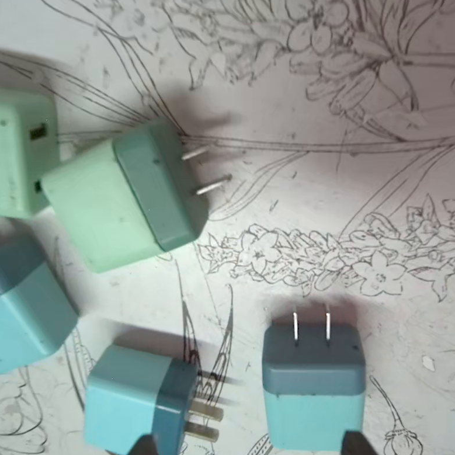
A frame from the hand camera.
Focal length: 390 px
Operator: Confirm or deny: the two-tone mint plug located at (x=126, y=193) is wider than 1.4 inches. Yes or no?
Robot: Yes.
